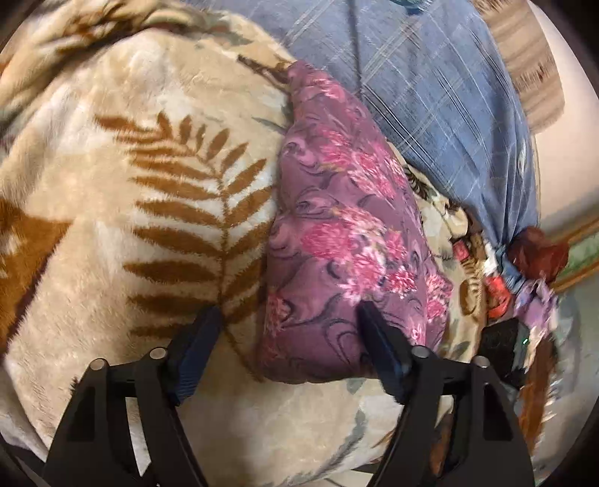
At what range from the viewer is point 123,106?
100 millimetres

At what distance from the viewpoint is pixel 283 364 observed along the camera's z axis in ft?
0.331

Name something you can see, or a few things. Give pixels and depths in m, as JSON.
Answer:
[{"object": "folded purple floral garment", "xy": [337, 239], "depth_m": 0.111}]

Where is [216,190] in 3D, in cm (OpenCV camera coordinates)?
(-4.5, -3.3, 13.4)

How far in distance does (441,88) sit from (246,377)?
510mm

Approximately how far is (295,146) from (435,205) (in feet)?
1.359

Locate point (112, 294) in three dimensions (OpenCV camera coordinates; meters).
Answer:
(-0.085, 0.024, 0.084)

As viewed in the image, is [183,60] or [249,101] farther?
[249,101]

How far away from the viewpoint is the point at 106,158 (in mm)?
94

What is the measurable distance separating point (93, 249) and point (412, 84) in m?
0.464

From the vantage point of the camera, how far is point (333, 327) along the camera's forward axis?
9.5 centimetres

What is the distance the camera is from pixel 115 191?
9.6 cm

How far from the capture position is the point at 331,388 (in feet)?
0.487

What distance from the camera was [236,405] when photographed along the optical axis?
0.104 meters

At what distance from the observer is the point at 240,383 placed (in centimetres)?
11.0

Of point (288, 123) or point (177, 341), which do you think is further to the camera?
point (288, 123)

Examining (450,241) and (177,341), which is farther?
(450,241)

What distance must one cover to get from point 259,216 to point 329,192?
0.157 feet
